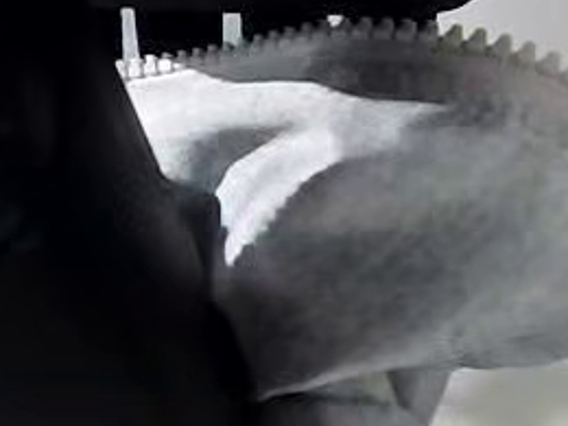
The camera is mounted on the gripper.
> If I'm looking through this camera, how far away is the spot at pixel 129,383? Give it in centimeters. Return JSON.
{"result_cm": 6.9}
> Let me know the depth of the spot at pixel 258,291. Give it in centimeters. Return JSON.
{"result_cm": 8.1}
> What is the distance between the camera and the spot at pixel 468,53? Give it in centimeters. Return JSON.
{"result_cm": 8.4}
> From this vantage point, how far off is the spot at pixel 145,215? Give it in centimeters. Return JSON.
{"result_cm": 6.7}
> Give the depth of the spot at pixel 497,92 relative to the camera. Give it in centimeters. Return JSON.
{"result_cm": 8.3}
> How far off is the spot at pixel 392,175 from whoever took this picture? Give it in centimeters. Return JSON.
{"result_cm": 7.9}
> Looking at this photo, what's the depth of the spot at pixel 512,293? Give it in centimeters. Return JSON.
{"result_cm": 8.6}
